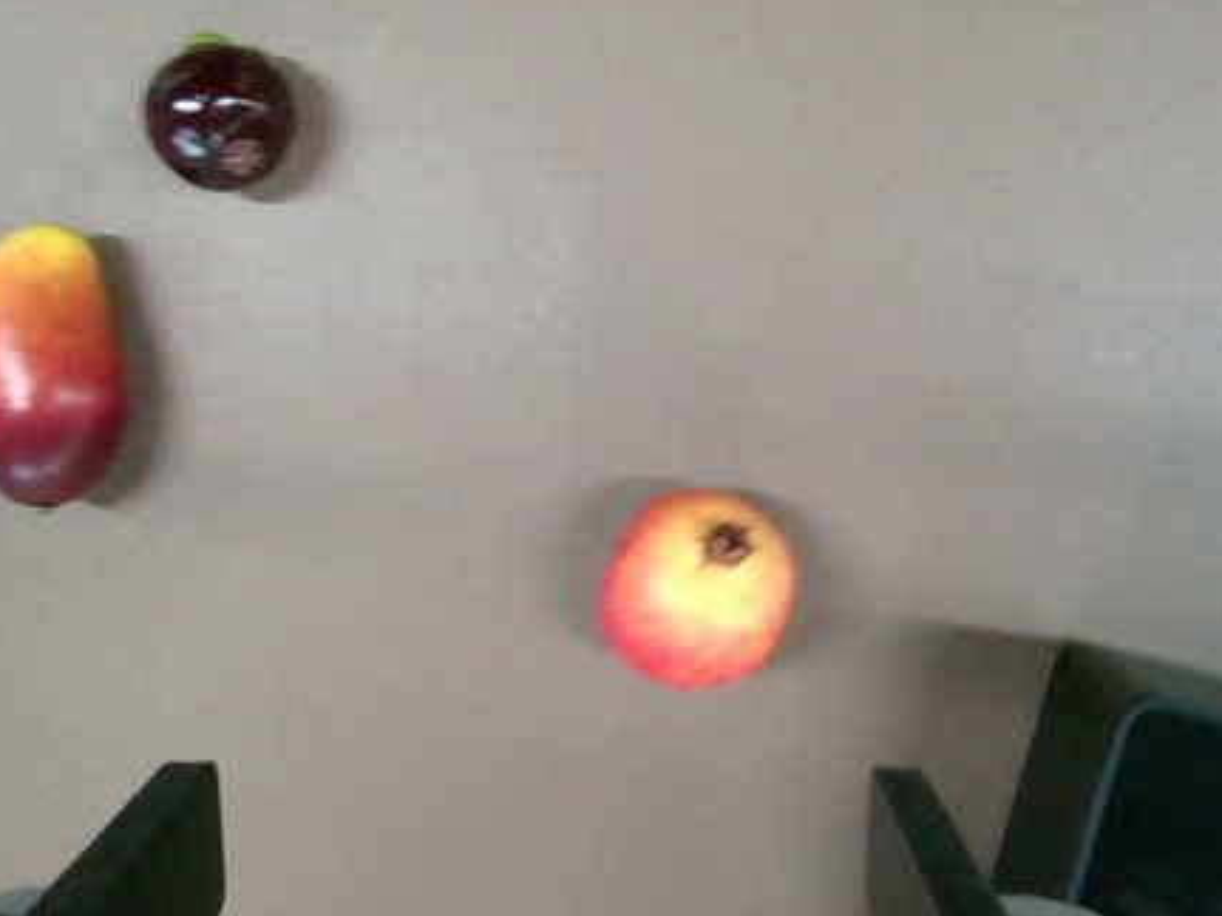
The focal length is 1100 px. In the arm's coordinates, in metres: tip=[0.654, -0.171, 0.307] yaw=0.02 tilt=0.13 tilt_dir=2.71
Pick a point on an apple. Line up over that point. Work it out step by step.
Apple: at (701, 579)
Where the gripper would land: (665, 554)
Offset right in the picture ≈ 0.014 m
Offset up in the picture ≈ -0.009 m
Picture right, in the arm's axes = (cos(yaw), sin(yaw)) = (cos(0.02), sin(0.02)) = (1.000, 0.020)
Picture up, in the arm's axes = (-sin(yaw), cos(yaw)) = (-0.020, 1.000)
Move = offset right × picture right + offset up × picture up = 0.014 × (1.000, 0.020) + (-0.009) × (-0.020, 1.000) = (0.014, -0.009) m
Goal = tip + move = (0.654, -0.171) + (0.014, -0.009) = (0.668, -0.180) m
Distance to move = √(0.014² + (-0.009)²) = 0.017 m
Lined up before the move (within 0.02 m)? 0.017 < 0.02, so yes
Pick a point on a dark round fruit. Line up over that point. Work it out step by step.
Dark round fruit: at (216, 106)
Where the gripper would land: (665, 554)
Offset right in the picture ≈ -0.178 m
Offset up in the picture ≈ 0.179 m
Picture right, in the arm's axes = (cos(yaw), sin(yaw)) = (cos(0.02), sin(0.02)) = (1.000, 0.020)
Picture up, in the arm's axes = (-sin(yaw), cos(yaw)) = (-0.020, 1.000)
Move = offset right × picture right + offset up × picture up = -0.178 × (1.000, 0.020) + 0.179 × (-0.020, 1.000) = (-0.182, 0.175) m
Goal = tip + move = (0.654, -0.171) + (-0.182, 0.175) = (0.472, 0.004) m
Distance to move = √((-0.182)² + 0.175²) = 0.252 m
Lined up before the move (within 0.02 m)? 0.252 ≥ 0.02, so no
